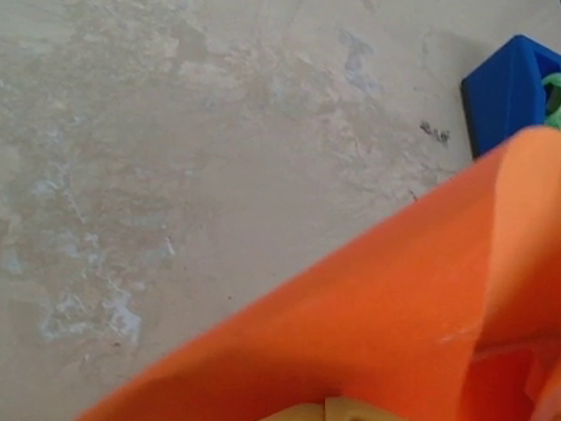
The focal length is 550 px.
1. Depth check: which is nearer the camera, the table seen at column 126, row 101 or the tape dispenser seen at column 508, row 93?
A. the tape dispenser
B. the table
B.
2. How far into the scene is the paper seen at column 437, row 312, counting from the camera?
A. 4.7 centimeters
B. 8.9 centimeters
B.
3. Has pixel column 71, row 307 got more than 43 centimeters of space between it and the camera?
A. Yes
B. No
B.
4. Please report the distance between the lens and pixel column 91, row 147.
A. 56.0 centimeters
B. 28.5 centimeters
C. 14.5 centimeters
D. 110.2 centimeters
B.
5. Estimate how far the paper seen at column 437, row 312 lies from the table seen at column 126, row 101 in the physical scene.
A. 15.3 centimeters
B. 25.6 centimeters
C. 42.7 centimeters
B.
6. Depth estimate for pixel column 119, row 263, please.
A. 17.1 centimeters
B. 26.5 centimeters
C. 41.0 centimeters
B.
